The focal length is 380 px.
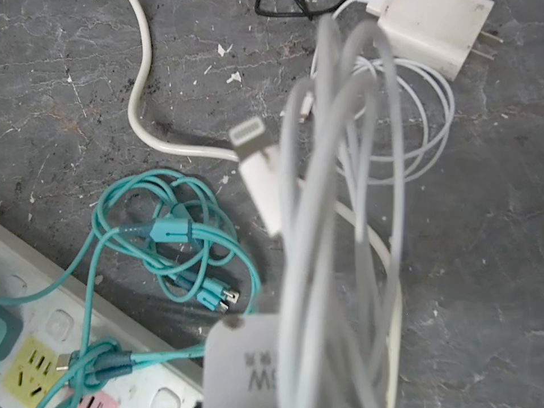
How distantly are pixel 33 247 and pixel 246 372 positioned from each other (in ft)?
0.90

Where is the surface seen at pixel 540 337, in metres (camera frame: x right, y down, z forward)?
(0.155, 0.072, 0.216)

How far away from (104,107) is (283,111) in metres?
0.14

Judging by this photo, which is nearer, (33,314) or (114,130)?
(33,314)

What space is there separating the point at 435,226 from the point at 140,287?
0.20m

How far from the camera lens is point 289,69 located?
0.905 feet

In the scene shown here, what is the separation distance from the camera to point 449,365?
0.22 m

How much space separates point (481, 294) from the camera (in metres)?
0.23

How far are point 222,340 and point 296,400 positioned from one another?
1.9cm

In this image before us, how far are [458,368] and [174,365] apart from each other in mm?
167

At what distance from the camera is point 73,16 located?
1.053 ft

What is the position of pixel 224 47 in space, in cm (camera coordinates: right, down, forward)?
(-3.6, -11.1, 28.9)

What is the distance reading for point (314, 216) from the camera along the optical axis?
7.2 centimetres

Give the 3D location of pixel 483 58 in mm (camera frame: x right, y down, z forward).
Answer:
(140, -90, 251)

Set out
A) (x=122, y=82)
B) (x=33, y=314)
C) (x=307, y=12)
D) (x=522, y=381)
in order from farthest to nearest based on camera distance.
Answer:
1. (x=122, y=82)
2. (x=307, y=12)
3. (x=33, y=314)
4. (x=522, y=381)

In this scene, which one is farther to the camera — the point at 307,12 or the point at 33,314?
the point at 307,12

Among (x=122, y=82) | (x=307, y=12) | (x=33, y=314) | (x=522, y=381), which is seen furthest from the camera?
(x=122, y=82)

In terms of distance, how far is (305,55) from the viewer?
275 mm

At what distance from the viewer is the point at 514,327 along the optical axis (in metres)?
0.22

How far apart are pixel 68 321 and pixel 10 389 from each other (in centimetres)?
5.4

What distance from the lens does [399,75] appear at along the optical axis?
0.26 m

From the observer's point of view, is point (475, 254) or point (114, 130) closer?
point (475, 254)

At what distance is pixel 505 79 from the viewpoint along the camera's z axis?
0.25 m
